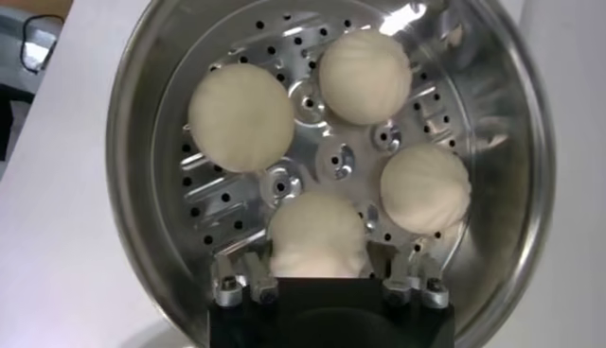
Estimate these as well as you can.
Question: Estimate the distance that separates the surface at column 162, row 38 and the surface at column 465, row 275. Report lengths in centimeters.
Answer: About 26 cm apart.

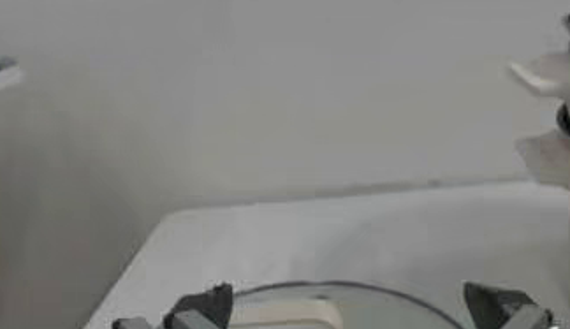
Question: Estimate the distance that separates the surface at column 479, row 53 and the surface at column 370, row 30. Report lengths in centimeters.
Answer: About 13 cm apart.

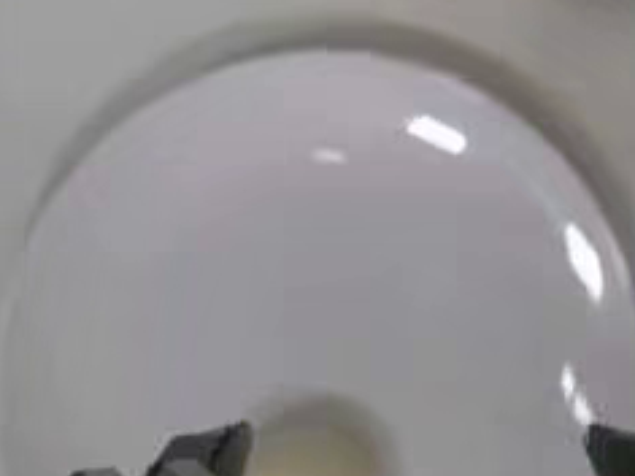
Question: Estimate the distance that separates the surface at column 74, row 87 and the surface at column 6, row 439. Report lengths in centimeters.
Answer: About 17 cm apart.

